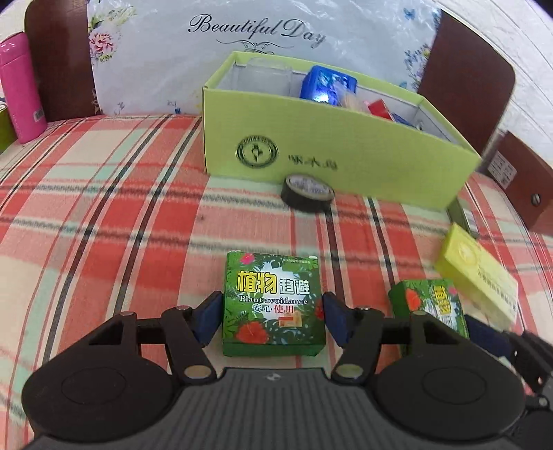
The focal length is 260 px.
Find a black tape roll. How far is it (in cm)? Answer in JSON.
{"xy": [304, 192], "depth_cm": 21.1}
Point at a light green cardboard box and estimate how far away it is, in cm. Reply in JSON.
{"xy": [256, 136], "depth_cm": 19.9}
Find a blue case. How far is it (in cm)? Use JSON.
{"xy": [317, 83], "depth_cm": 24.7}
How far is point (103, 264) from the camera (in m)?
0.160
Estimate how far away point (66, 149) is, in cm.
23.8
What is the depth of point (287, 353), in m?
0.131
